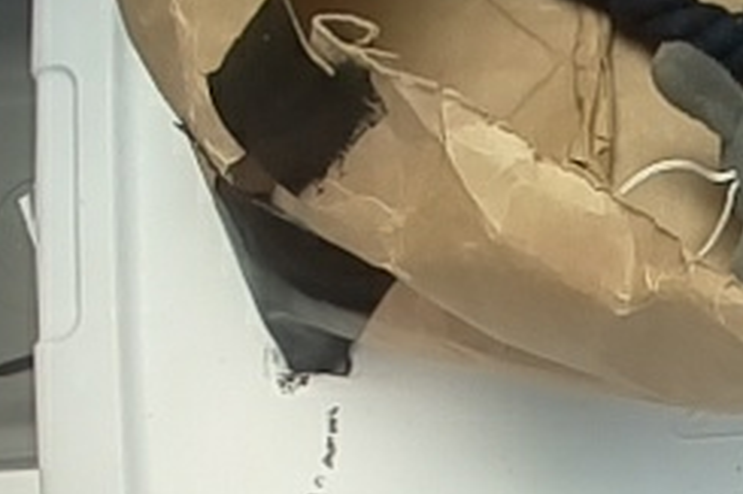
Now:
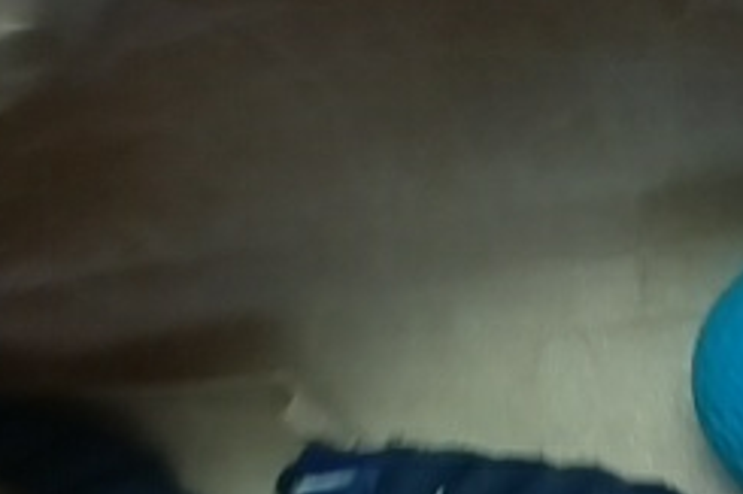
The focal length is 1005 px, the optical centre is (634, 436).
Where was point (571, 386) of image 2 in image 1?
out of view
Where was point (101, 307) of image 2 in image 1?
out of view
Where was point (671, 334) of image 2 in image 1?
out of view
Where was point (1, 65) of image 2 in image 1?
out of view
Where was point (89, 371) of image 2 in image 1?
out of view
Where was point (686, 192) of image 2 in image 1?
out of view
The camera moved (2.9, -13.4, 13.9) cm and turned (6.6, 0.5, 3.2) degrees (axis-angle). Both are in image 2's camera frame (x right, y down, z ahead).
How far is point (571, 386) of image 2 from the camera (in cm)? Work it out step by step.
In image 1: out of view, so can't triangulate
Estimated depth ≈ 17.1 cm
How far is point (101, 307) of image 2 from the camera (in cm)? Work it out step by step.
In image 1: out of view, so can't triangulate
Estimated depth ≈ 17.0 cm
